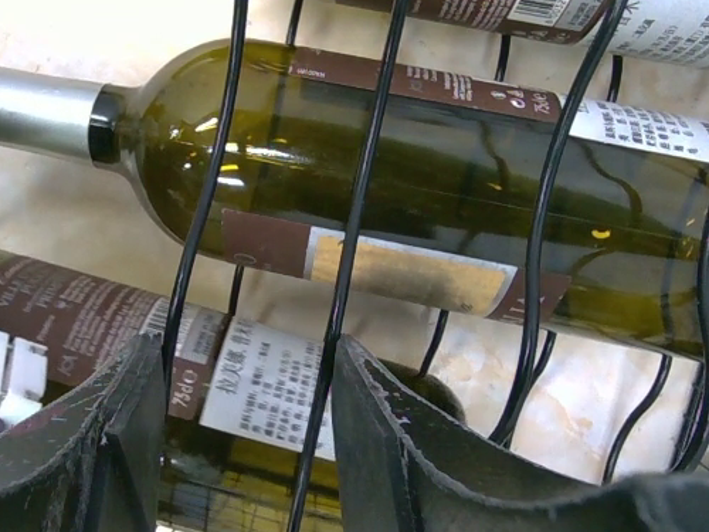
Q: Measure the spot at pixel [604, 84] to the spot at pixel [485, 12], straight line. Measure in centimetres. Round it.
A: 8cm
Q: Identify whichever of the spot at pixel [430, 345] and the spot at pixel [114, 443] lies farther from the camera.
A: The spot at pixel [430, 345]
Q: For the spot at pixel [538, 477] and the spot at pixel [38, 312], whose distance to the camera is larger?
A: The spot at pixel [38, 312]
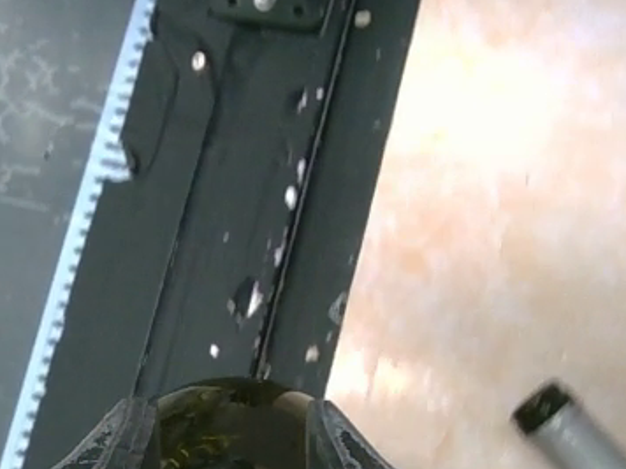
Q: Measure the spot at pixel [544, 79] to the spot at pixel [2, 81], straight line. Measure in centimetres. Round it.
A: 32cm
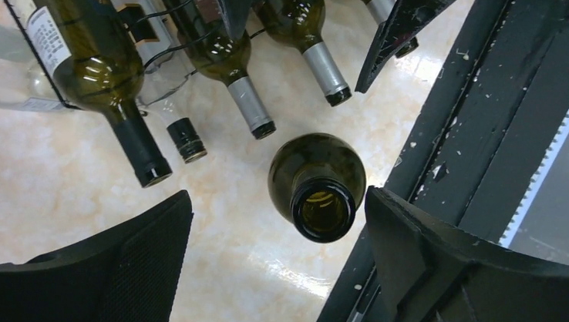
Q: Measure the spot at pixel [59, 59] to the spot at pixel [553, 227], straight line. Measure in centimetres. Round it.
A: 55cm
